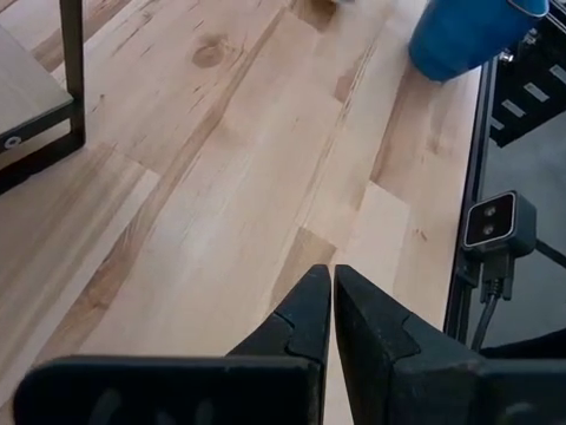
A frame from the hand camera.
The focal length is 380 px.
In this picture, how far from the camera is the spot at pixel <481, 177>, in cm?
36.4 centimetres
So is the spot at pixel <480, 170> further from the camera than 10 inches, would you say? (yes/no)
yes
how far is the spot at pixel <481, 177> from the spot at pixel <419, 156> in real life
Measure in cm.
7.6 centimetres
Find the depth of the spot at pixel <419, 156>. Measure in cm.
34.2 centimetres
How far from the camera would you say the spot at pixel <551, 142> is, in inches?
86.0 inches
